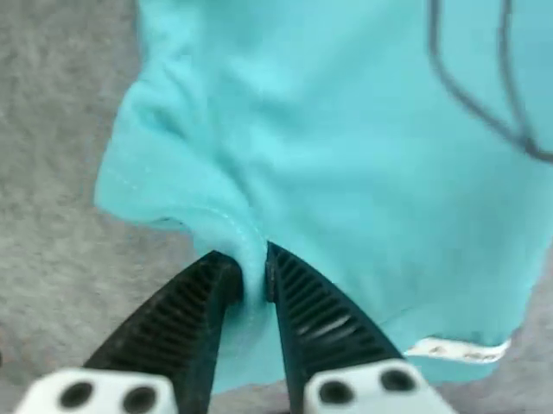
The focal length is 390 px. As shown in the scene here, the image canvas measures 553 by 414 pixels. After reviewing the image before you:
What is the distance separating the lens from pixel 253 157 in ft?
0.455

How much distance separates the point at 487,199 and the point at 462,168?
0.015 meters

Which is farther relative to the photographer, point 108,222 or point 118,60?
point 108,222

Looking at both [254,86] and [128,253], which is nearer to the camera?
[254,86]

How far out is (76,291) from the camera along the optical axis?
0.635 ft

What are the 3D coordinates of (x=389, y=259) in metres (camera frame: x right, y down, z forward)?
(0.046, 0.022, 0.153)

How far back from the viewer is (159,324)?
0.305 feet

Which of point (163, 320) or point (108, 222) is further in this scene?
point (108, 222)

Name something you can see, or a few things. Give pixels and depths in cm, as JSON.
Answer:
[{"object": "teal shirt", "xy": [346, 139], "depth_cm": 13.4}]

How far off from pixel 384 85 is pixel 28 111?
0.429ft

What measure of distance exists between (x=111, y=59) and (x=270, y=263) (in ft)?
0.293

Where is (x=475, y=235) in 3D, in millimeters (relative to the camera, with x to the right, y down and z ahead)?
(75, 12, 145)

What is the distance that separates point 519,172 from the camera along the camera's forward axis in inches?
5.24

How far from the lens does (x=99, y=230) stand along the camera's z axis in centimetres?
17.4

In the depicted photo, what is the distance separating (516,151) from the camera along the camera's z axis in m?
0.130

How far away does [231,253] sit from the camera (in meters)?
0.130

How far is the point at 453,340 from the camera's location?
0.536 ft

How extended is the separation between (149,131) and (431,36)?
0.095m
